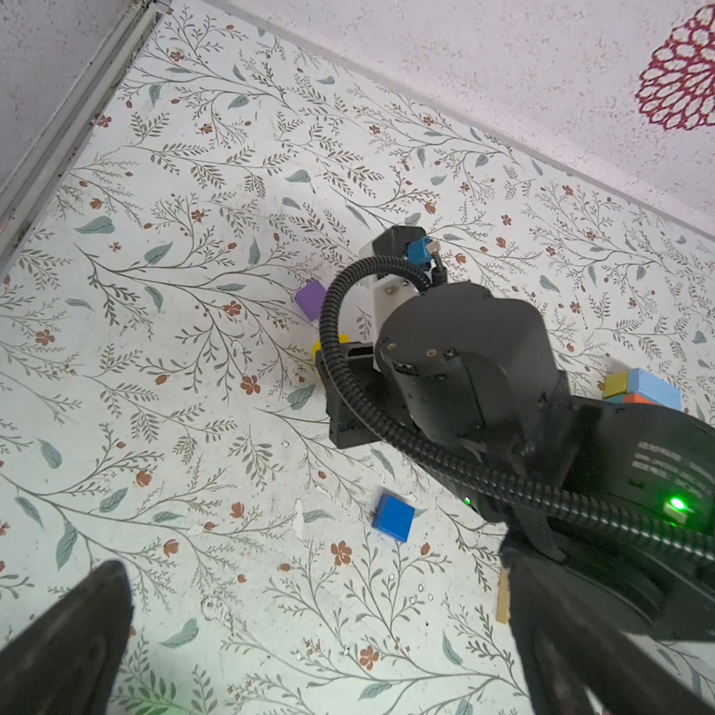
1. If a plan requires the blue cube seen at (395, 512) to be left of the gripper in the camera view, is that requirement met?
No.
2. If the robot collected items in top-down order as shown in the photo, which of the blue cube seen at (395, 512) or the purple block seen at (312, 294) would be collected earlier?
The purple block.
